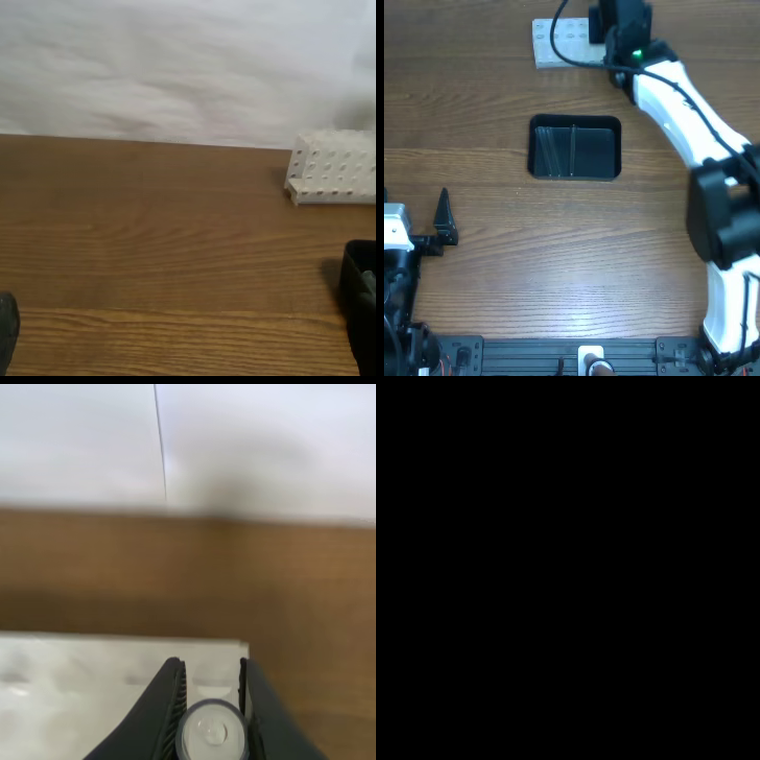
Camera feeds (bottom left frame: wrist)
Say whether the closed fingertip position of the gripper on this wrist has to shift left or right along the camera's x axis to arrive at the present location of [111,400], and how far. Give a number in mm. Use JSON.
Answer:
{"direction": "left", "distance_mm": 55}

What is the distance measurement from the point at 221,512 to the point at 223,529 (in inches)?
0.62

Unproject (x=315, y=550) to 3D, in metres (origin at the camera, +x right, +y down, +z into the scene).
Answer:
(0.113, -0.019, 0.292)

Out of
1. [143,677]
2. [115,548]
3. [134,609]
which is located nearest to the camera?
[143,677]

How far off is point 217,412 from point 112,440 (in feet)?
0.251

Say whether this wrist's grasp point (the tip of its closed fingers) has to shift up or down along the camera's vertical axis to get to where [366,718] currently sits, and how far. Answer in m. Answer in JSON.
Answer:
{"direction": "down", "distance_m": 0.072}

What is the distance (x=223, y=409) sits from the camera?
0.213m

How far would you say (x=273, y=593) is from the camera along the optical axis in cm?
27.4

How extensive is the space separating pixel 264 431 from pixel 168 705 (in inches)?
7.87

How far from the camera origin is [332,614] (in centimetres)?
26.3

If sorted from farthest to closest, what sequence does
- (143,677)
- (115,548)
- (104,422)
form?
(115,548) > (104,422) > (143,677)

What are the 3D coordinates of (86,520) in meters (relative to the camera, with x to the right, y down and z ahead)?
(-0.089, -0.046, 0.311)

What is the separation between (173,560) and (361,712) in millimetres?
182

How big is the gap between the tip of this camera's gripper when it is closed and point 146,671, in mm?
69

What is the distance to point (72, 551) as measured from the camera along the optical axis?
29.5 cm

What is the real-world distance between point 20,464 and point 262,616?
22.1cm

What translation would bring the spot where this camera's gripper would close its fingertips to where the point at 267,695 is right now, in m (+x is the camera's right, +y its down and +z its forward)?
(0.010, -0.002, -0.021)

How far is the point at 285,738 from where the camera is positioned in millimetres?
63

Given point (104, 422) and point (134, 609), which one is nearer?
point (104, 422)

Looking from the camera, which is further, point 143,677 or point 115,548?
point 115,548

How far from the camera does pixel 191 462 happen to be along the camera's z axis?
0.836 ft

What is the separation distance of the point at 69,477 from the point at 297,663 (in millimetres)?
229

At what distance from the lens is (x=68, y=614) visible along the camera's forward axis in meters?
0.268

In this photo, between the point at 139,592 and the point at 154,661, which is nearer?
the point at 154,661

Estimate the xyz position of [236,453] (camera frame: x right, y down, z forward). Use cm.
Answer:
(3.5, -8.5, 24.3)

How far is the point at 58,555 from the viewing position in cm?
29.4

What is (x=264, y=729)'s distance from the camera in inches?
2.61
